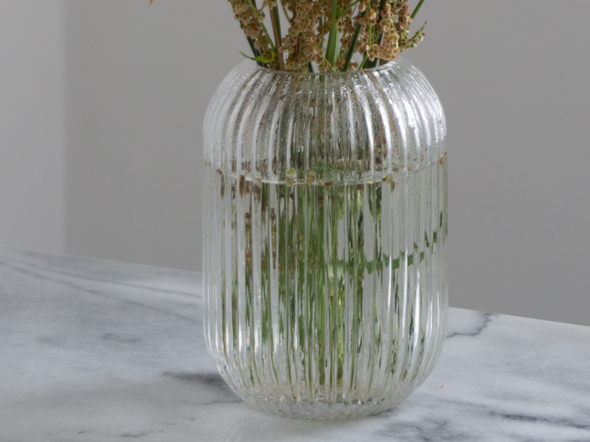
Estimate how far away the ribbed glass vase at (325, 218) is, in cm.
153.9
